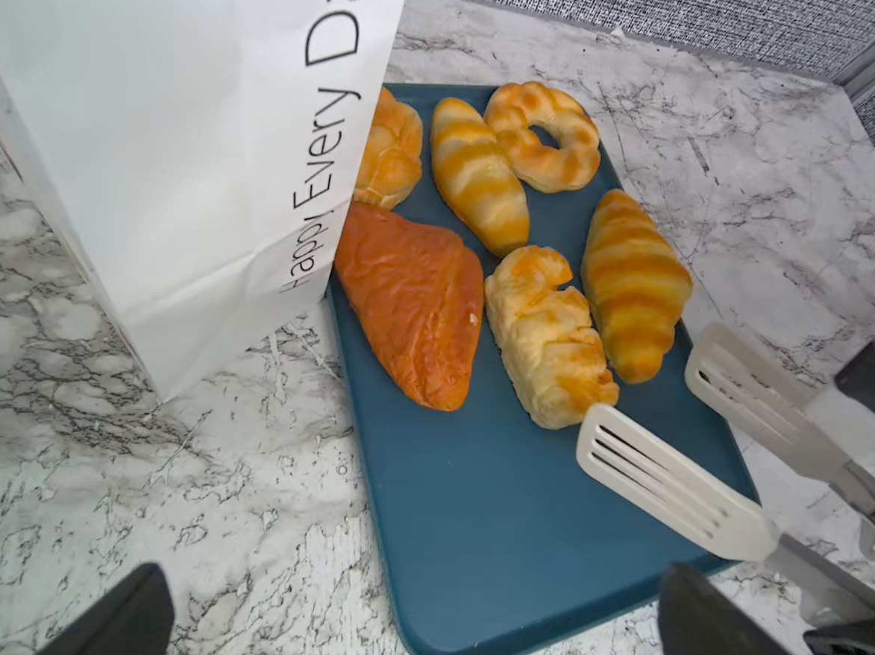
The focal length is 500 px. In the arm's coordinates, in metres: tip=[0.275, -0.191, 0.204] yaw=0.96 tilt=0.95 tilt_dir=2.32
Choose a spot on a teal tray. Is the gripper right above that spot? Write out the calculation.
Teal tray: at (520, 554)
Spot straight below the gripper: (300, 578)
Offset right in the picture ≈ 0.127 m
Offset up in the picture ≈ 0.011 m
Picture right, in the arm's axes = (cos(yaw), sin(yaw)) = (cos(0.96), sin(0.96)) = (0.574, 0.819)
Picture up, in the arm's axes = (-sin(yaw), cos(yaw)) = (-0.819, 0.574)
Move = offset right * picture right + offset up * picture up = 0.127 * (0.574, 0.819) + 0.011 * (-0.819, 0.574) = (0.064, 0.110) m
New position = tip + move = (0.275, -0.191) + (0.064, 0.110) = (0.339, -0.081) m
Length of the move = sqrt(0.064^2 + 0.110^2) = 0.127 m
Lined up (within 0.02 m)? 0.127 >= 0.02, so no
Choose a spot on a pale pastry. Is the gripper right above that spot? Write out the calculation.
Pale pastry: at (540, 321)
Spot straight below the gripper: (300, 578)
Offset right in the picture ≈ 0.130 m
Offset up in the picture ≈ 0.132 m
Picture right, in the arm's axes = (cos(yaw), sin(yaw)) = (cos(0.96), sin(0.96)) = (0.574, 0.819)
Picture up, in the arm's axes = (-sin(yaw), cos(yaw)) = (-0.819, 0.574)
Move = offset right * picture right + offset up * picture up = 0.130 * (0.574, 0.819) + 0.132 * (-0.819, 0.574) = (-0.033, 0.182) m
New position = tip + move = (0.275, -0.191) + (-0.033, 0.182) = (0.242, -0.009) m
Length of the move = sqrt((-0.033)^2 + 0.182^2) = 0.185 m
Lined up (within 0.02 m)? 0.185 >= 0.02, so no
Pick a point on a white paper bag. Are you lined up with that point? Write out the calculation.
White paper bag: at (162, 1)
Spot straight below the gripper: (300, 578)
Offset right in the picture ≈ -0.059 m
Offset up in the picture ≈ 0.104 m
Picture right, in the arm's axes = (cos(yaw), sin(yaw)) = (cos(0.96), sin(0.96)) = (0.574, 0.819)
Picture up, in the arm's axes = (-sin(yaw), cos(yaw)) = (-0.819, 0.574)
Move = offset right * picture right + offset up * picture up = -0.059 * (0.574, 0.819) + 0.104 * (-0.819, 0.574) = (-0.119, 0.011) m
New position = tip + move = (0.275, -0.191) + (-0.119, 0.011) = (0.156, -0.180) m
Length of the move = sqrt((-0.119)^2 + 0.011^2) = 0.120 m
Lined up (within 0.02 m)? 0.120 >= 0.02, so no
